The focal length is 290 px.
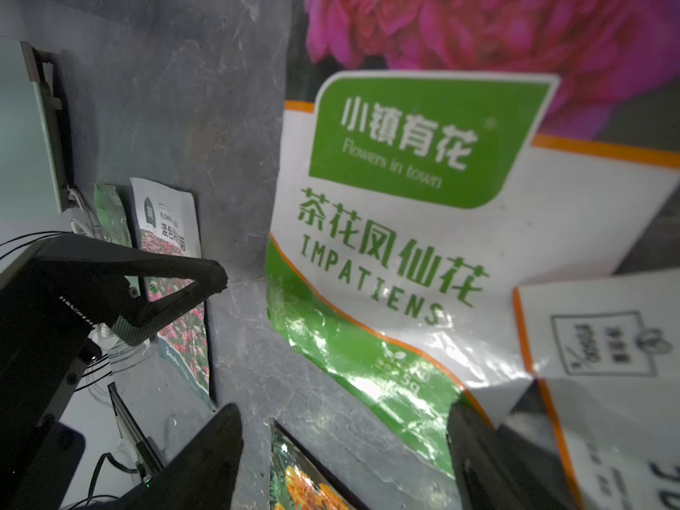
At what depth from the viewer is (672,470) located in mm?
62

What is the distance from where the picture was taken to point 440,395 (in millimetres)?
98

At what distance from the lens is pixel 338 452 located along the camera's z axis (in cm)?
14.3

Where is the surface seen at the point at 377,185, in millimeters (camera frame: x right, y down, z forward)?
(12, -21, 90)

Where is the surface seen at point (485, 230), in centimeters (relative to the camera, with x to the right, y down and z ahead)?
(4.1, -0.6, 7.8)

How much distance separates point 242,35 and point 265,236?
0.279 ft

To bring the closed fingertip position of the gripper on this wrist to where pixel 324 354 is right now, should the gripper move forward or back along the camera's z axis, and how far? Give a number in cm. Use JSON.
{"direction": "forward", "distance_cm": 3.0}

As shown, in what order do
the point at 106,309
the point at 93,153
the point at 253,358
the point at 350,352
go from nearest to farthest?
the point at 350,352 → the point at 106,309 → the point at 253,358 → the point at 93,153

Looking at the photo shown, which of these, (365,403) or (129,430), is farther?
(129,430)

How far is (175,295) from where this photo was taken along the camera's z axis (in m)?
0.16

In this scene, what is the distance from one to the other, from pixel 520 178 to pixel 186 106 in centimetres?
18.5

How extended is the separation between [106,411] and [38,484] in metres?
0.75

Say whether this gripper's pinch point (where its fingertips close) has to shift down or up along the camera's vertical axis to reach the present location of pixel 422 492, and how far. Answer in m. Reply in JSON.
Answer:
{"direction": "down", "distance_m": 0.038}

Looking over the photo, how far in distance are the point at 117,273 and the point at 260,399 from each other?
0.11 m

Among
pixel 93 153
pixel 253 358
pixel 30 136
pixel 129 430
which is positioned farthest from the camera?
pixel 129 430

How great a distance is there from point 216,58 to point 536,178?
154 mm

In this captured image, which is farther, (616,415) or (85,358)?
(85,358)

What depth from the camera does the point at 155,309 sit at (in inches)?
6.43

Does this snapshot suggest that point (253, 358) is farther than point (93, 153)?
No

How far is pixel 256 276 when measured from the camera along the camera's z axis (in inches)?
6.30

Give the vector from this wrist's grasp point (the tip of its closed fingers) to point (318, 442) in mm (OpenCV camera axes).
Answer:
(-15, 43, 58)

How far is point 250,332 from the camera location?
0.18 meters

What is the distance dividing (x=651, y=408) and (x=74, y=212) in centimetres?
72.0

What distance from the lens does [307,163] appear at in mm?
106

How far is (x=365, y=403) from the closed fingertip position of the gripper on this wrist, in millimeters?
29

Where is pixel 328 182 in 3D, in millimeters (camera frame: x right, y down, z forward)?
(-4, -24, 102)

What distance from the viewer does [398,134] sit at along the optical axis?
8.2 centimetres
